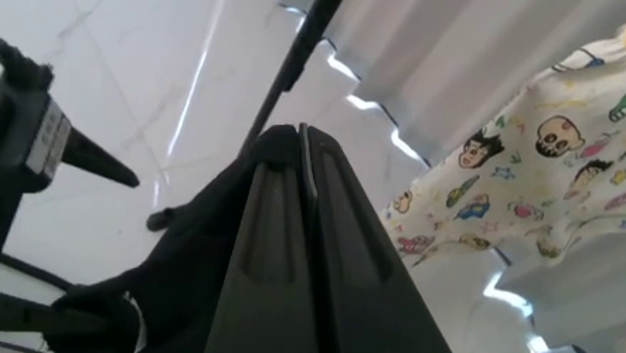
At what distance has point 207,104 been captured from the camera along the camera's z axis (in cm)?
137.7

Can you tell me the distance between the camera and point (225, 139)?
52.42 inches

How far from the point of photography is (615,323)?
4.012ft

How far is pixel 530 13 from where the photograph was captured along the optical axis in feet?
3.771

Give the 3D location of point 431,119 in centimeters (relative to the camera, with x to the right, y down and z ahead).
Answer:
(36.1, -17.9, 147.1)

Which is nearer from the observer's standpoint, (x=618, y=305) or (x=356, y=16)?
(x=618, y=305)

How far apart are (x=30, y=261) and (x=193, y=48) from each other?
839mm

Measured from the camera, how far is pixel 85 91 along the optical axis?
1221 millimetres

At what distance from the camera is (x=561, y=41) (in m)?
1.121

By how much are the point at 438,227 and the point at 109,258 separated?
2.522 ft

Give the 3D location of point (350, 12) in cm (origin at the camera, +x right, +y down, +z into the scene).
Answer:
(12.7, -57.5, 159.9)

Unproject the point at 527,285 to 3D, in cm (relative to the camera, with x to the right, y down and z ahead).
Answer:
(59.6, 30.4, 138.0)

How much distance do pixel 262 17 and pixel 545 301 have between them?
4.264 ft

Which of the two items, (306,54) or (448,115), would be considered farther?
(448,115)

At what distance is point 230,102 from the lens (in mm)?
1418

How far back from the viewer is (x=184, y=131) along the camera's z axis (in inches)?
50.78

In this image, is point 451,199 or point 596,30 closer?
point 451,199

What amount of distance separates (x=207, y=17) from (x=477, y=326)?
1301 mm

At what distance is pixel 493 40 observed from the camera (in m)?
1.238

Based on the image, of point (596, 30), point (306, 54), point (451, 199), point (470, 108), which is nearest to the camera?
point (451, 199)

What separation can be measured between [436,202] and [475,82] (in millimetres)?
882

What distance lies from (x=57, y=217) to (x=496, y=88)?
1165mm

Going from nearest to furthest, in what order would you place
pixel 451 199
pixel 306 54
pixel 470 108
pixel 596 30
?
pixel 451 199 → pixel 306 54 → pixel 596 30 → pixel 470 108
